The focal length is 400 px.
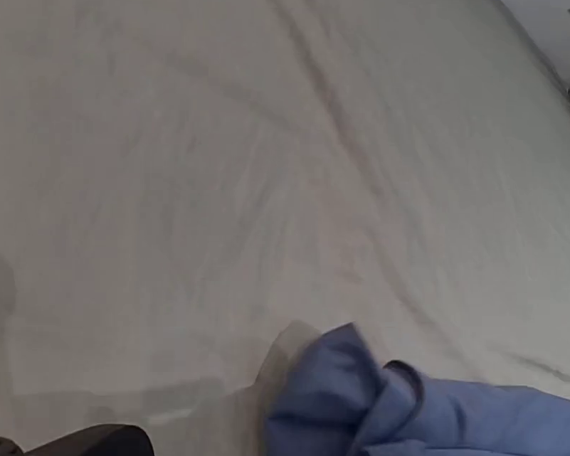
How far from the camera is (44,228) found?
117 mm

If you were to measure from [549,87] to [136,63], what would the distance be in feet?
3.748

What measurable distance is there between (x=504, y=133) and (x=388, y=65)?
231 millimetres

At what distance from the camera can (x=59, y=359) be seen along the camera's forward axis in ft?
0.344

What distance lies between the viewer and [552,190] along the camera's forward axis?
0.500m

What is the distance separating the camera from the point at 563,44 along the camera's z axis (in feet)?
4.024

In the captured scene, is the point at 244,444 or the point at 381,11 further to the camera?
the point at 381,11

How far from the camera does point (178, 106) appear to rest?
0.166m

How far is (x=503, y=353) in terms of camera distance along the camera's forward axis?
249 millimetres

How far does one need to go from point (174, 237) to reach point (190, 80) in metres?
0.076

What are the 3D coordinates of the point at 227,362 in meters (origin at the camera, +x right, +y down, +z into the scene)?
(-0.021, 0.046, 0.136)

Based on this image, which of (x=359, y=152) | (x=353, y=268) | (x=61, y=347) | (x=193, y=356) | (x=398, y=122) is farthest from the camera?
(x=398, y=122)

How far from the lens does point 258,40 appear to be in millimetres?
215

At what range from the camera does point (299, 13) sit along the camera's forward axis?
253 millimetres

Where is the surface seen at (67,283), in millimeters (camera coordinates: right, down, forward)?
(-68, 16, 116)

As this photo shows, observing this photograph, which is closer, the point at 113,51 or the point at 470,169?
the point at 113,51

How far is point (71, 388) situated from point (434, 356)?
176 mm

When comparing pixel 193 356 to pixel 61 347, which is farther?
pixel 193 356

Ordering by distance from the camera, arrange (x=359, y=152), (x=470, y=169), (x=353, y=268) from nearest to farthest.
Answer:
(x=353, y=268)
(x=359, y=152)
(x=470, y=169)

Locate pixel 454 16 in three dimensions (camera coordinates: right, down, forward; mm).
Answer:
(245, -331, 527)

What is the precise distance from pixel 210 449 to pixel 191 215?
83 millimetres

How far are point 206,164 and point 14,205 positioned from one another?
7.7 centimetres

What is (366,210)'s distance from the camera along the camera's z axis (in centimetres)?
21.5
